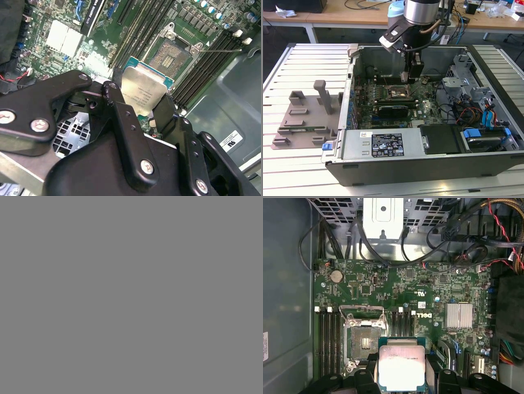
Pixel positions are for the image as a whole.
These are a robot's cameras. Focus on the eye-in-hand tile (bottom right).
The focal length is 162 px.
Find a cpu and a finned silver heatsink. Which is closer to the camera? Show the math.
Cpu: at (401, 367), depth: about 14.6 cm
Finned silver heatsink: at (458, 316), depth: about 27.6 cm
Compare the depths: 14.6 < 27.6
Answer: cpu
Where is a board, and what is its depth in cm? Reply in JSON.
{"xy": [426, 285], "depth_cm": 28.2}
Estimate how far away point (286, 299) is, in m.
0.21
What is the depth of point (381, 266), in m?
0.28
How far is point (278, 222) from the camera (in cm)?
18.7
